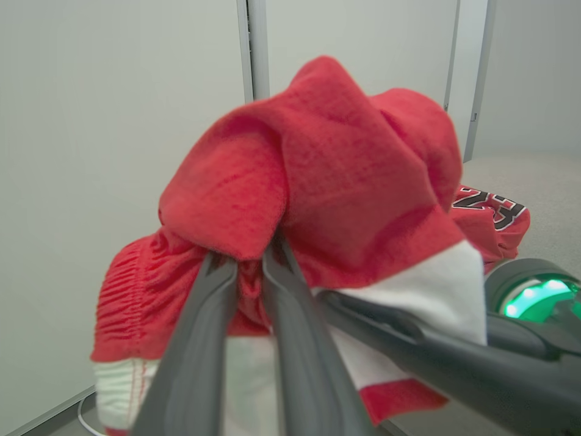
> Where along the depth axis is pixel (2,62), counting from the camera? Roughly is fine. Don't use digits.
Thirty-eight centimetres
> Please report the distance between the lens and pixel (185,24). Roughly is fine. Don't use digits.
Fifty-five centimetres
> Please compute the straight-line distance between pixel (6,380) and pixel (139,31). Roughly is fine. Don't use digits.
Sixty-nine centimetres
